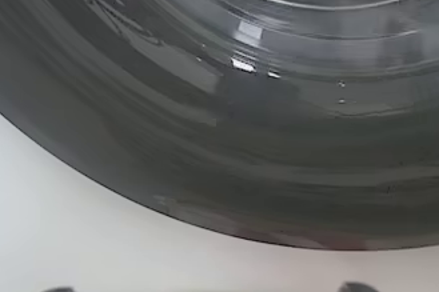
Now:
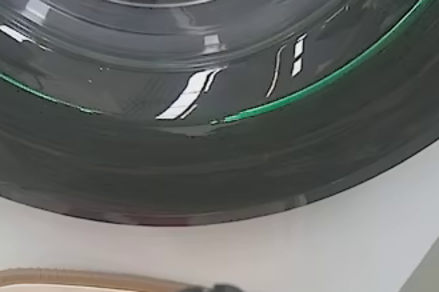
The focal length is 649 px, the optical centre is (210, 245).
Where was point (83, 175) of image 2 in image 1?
[260, 199]
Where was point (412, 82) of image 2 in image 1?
out of view
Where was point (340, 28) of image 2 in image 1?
out of view
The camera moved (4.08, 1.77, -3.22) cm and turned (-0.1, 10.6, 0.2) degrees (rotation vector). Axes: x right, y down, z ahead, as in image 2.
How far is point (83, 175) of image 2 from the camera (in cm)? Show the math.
Match in image 1: (260, 199)
Lens distortion: small
Corrected for the turn = (260, 199) rotated by (0.1, -10.6, -0.2) degrees = (139, 198)
Disparity in x = 139 - 83 = 56 px
Pixels from centre = 139 - 210 = -71 px
Depth = (focal length * move right - pixels from centre * move ahead) / disparity = (649 * 4.08 - (-71) * (-3.22)) / 56 = (2647.92 - 228.62) / 56 = 2419.3 / 56 = 43.2 cm
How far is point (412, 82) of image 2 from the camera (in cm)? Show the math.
Match in image 1: out of view, so can't triangulate
Depth by eye ~ 40.9 cm
